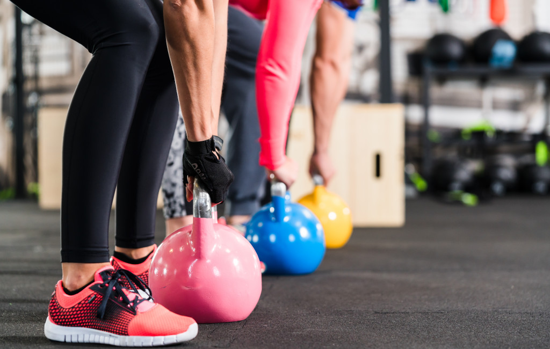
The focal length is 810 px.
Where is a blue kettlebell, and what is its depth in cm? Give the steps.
Position in the image: (287, 235)
Edges: (272, 181), (305, 273)
Size in pixels = sqrt((305 - 272)^2 + (273 - 181)^2) = 98 px
Real size: about 24.7 cm
Depth = focal length * real size / size in pixels = 810 * 24.7 / 98 = 204.2 cm
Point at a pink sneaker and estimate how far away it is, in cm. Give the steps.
Position in the image: (114, 314)
Edges: (49, 306), (197, 325)
Size in pixels = sqrt((197 - 49)^2 + (325 - 306)^2) = 149 px
Real size: about 27.0 cm
Depth = focal length * real size / size in pixels = 810 * 27.0 / 149 = 146.8 cm
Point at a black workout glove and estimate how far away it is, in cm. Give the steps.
Position in the image: (208, 167)
Edges: (195, 142), (224, 200)
Size in pixels = sqrt((224 - 195)^2 + (200 - 142)^2) = 65 px
Real size: about 12.1 cm
Depth = focal length * real size / size in pixels = 810 * 12.1 / 65 = 150.8 cm
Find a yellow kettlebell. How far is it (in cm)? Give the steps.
Position in the image: (329, 213)
Edges: (313, 177), (345, 244)
Size in pixels = sqrt((345 - 313)^2 + (244 - 177)^2) = 74 px
Real size: about 23.2 cm
Depth = focal length * real size / size in pixels = 810 * 23.2 / 74 = 253.9 cm
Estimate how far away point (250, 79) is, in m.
2.351
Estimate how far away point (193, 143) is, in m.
1.515
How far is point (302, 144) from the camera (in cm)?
369.1
